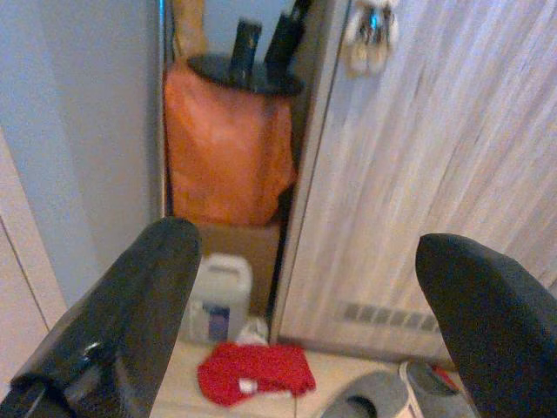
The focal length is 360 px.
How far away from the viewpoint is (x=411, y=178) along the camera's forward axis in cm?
58.3

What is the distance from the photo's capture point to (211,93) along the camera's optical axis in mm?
624

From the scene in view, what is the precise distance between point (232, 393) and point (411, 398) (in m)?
0.415

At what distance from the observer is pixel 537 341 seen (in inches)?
2.36

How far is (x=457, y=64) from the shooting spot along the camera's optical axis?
0.476 m

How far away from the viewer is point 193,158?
0.682m

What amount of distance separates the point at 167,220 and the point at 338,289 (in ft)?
2.276

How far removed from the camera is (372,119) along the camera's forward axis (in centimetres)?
52.5

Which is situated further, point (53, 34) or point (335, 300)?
point (335, 300)

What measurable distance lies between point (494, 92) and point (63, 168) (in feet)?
1.881

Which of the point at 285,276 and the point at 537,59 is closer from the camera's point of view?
the point at 537,59

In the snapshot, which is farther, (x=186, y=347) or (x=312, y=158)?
(x=186, y=347)

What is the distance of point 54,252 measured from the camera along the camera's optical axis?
16.25 inches

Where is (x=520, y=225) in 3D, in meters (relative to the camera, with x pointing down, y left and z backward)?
(0.031, -0.424, -0.630)

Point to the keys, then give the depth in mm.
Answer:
(371, 30), 425 mm

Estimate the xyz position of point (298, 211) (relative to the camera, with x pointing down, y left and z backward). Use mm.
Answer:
(5, -31, -632)

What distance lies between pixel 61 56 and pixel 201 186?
37.7 cm

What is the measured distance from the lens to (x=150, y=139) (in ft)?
2.251
